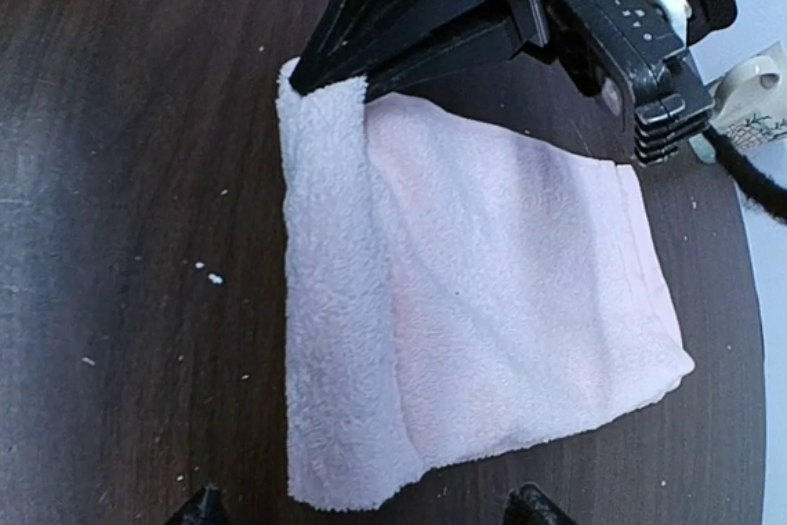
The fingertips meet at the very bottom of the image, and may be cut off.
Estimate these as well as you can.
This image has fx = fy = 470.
gap fingertips the towel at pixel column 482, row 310 (inches): 4
